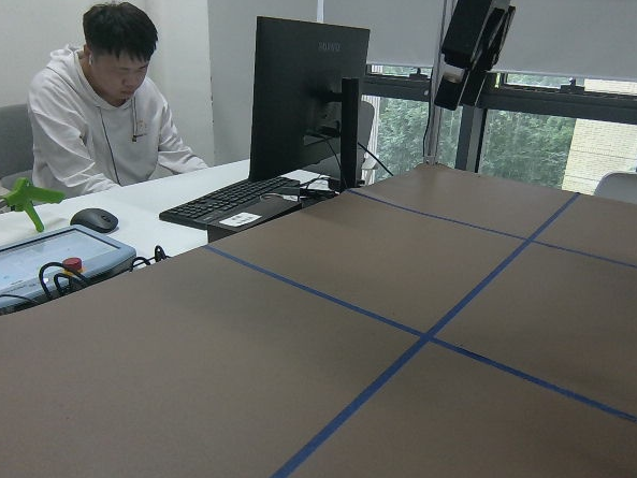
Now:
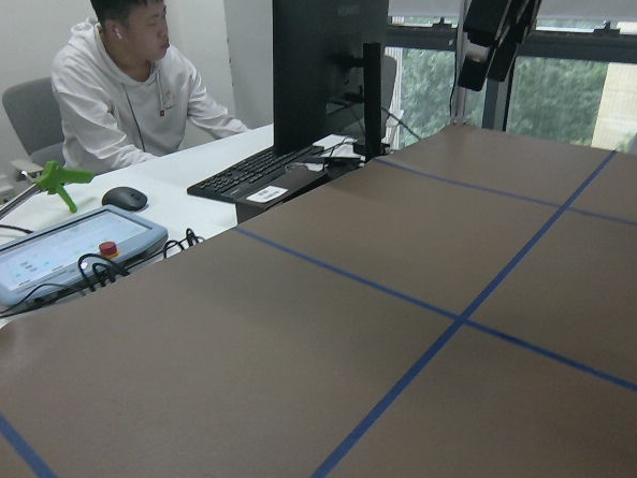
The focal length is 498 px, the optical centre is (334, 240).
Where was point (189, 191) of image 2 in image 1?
[161, 216]
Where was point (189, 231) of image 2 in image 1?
[158, 249]
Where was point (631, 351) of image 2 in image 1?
[593, 371]
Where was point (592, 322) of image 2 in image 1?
[556, 343]
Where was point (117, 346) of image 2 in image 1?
[72, 352]
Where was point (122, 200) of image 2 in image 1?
[92, 221]
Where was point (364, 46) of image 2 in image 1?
[343, 81]
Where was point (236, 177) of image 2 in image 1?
[210, 205]
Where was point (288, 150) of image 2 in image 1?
[263, 181]
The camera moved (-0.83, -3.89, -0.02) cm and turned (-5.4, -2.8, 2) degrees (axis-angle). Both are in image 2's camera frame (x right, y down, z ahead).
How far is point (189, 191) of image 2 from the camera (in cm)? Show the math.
Same point in image 1: (161, 216)
Lens distortion: small
Without the rotation = (161, 216) rotated by (5.4, 2.8, -2) degrees = (185, 175)
Parallax in y = 175 - 191 = -16 px
Pixels from centre = 175 - 240 = -65 px
Depth = (focal length · move down - pixels from centre · move ahead) / parallax = (498 · (-3.89) - (-65) · (-0.02)) / (-16) = (-1937.22 - 1.3) / (-16) = -1938.52 / (-16) = 121.2 cm
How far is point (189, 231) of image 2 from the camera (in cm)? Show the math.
Same point in image 1: (158, 249)
Lens distortion: small
Without the rotation = (158, 249) rotated by (5.4, 2.8, -2) degrees = (184, 208)
Parallax in y = 208 - 231 = -23 px
Pixels from centre = 208 - 240 = -32 px
Depth = (focal length · move down - pixels from centre · move ahead) / parallax = (498 · (-3.89) - (-32) · (-0.02)) / (-23) = (-1937.22 - 0.64) / (-23) = -1937.86 / (-23) = 84.3 cm
